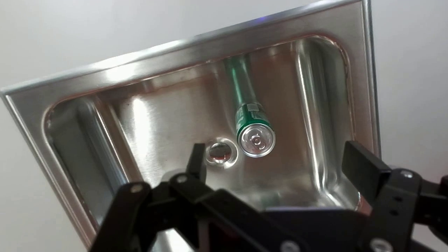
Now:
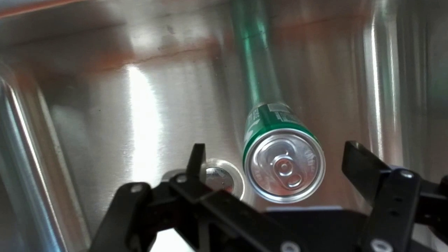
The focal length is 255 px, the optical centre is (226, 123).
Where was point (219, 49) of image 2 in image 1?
[213, 76]
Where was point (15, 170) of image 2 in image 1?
[104, 158]
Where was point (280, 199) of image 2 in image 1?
[256, 155]
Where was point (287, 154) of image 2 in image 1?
[257, 135]
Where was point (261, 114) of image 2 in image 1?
[244, 113]
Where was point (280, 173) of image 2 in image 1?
[255, 143]
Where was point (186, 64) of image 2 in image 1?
[197, 85]
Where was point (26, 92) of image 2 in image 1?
[104, 111]
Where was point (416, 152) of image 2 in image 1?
[326, 123]
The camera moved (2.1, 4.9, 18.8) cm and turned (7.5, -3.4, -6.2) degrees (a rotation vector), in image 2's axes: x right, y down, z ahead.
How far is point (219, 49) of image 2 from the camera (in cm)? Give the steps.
Match in image 1: (213, 76)
Lens distortion: small
With the camera's turn undone = (213, 76) rotated by (-7.5, 3.4, 6.2) degrees = (231, 110)
Parallax in y = 110 - 49 = 61 px
Pixels from centre = 110 - 123 = -13 px
Depth = (focal length * move down - pixels from centre * move ahead) / parallax = (255 * 4.9 - (-13) * 18.8) / 61 = (1249.5 - (-244.4)) / 61 = 1493.9 / 61 = 24.5 cm
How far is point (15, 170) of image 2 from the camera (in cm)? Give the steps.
Match in image 1: (104, 158)
Lens distortion: small
With the camera's turn undone = (104, 158) rotated by (-7.5, 3.4, 6.2) degrees = (115, 179)
Parallax in x = 115 - 15 = 100 px
Pixels from centre = 115 - 226 = -111 px
Depth = (focal length * move right - pixels from centre * move ahead) / parallax = (255 * 2.1 - (-111) * 18.8) / 100 = (535.5 - (-2086.8)) / 100 = 2622.3 / 100 = 26.2 cm
